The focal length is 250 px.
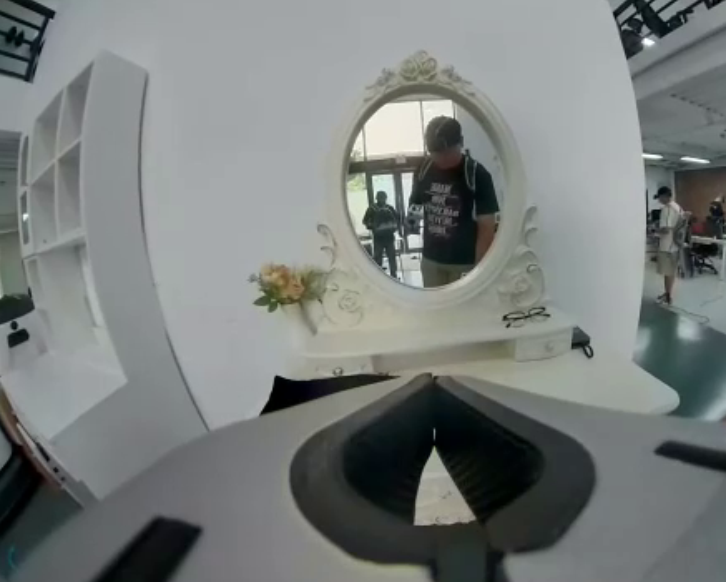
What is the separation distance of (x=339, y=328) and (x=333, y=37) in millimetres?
853

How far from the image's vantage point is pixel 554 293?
0.627 metres

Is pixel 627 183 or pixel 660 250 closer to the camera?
pixel 627 183

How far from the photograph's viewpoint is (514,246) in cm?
60.2

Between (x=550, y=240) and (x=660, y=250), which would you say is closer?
(x=550, y=240)

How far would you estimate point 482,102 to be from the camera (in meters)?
0.493

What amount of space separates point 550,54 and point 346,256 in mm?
892

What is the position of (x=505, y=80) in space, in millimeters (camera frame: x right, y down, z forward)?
(369, -585, 469)

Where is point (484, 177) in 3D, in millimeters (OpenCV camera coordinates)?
(326, -313, 586)

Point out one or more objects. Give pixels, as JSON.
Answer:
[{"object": "oval mirror", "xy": [431, 182]}]

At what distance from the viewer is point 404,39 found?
0.483m

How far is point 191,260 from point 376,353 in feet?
2.185

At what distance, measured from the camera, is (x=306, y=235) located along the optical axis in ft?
2.270

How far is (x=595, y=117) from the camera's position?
0.440 m

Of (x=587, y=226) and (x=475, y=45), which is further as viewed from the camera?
(x=587, y=226)

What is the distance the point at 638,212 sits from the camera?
1.632ft

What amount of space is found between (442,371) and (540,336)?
27.5cm

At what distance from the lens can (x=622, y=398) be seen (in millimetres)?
343
